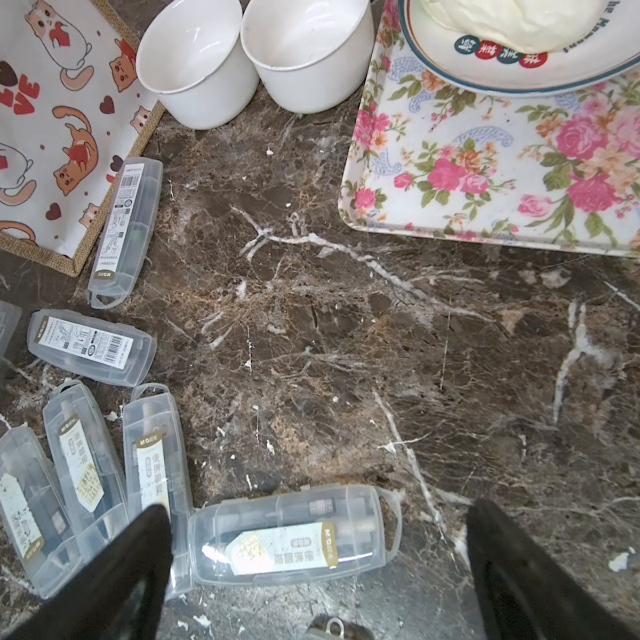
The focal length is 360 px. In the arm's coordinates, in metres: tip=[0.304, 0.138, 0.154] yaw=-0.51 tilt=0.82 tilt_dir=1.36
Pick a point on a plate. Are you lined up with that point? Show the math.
Plate: at (638, 25)
Going straight down, the gripper lands at: (387, 475)
Error right in the picture ≈ 0.178 m
Error up in the picture ≈ 0.262 m
Picture right, in the arm's axes = (cos(yaw), sin(yaw)) = (cos(-0.51), sin(-0.51)) = (0.873, -0.488)
Picture up, in the arm's axes = (-sin(yaw), cos(yaw)) = (0.488, 0.873)
Move = error right · picture right + error up · picture up = 0.178 · (0.873, -0.488) + 0.262 · (0.488, 0.873) = (0.283, 0.142) m
Target = tip + move = (0.304, 0.138) + (0.283, 0.142) = (0.587, 0.280) m
Length of the move = √(0.283² + 0.142²) = 0.317 m
Lined up (within 0.02 m)? 0.317 ≥ 0.02, so no
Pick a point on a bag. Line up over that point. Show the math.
Bag: at (30, 110)
Going straight down, the gripper lands at: (387, 475)
Error right in the picture ≈ -0.258 m
Error up in the picture ≈ 0.250 m
Picture right, in the arm's axes = (cos(yaw), sin(yaw)) = (cos(-0.51), sin(-0.51)) = (0.873, -0.488)
Picture up, in the arm's axes = (-sin(yaw), cos(yaw)) = (0.488, 0.873)
Move = error right · picture right + error up · picture up = -0.258 · (0.873, -0.488) + 0.250 · (0.488, 0.873) = (-0.103, 0.344) m
Target = tip + move = (0.304, 0.138) + (-0.103, 0.344) = (0.201, 0.482) m
Length of the move = √((-0.103)² + 0.344²) = 0.359 m
Lined up before moving (within 0.02 m)? 0.359 ≥ 0.02, so no
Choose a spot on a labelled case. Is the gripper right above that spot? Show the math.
Labelled case: at (84, 454)
Going straight down, the gripper lands at: (387, 475)
Error right in the picture ≈ -0.233 m
Error up in the picture ≈ 0.007 m
Picture right, in the arm's axes = (cos(yaw), sin(yaw)) = (cos(-0.51), sin(-0.51)) = (0.873, -0.488)
Picture up, in the arm's axes = (-sin(yaw), cos(yaw)) = (0.488, 0.873)
Move = error right · picture right + error up · picture up = -0.233 · (0.873, -0.488) + 0.007 · (0.488, 0.873) = (-0.200, 0.120) m
Target = tip + move = (0.304, 0.138) + (-0.200, 0.120) = (0.104, 0.258) m
Length of the move = √((-0.200)² + 0.120²) = 0.233 m
Lined up (within 0.02 m)? 0.233 ≥ 0.02, so no
